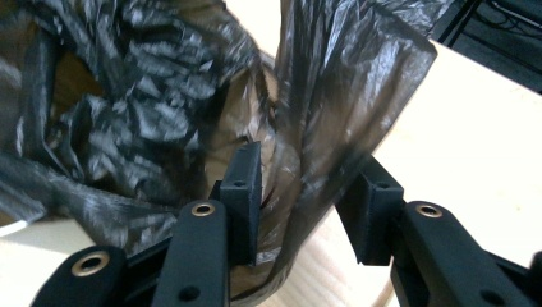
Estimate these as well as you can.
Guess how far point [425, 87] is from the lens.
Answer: 35 centimetres
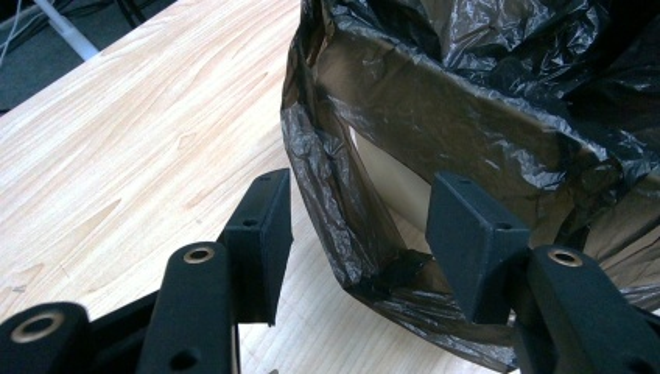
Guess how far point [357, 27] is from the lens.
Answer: 13 centimetres
